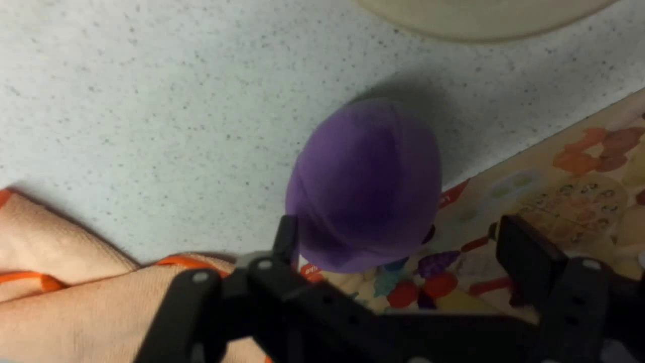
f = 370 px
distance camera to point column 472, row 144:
19.8 cm
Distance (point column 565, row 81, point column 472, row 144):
5.1 cm
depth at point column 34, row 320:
22.1 cm
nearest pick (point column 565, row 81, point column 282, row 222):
point column 282, row 222
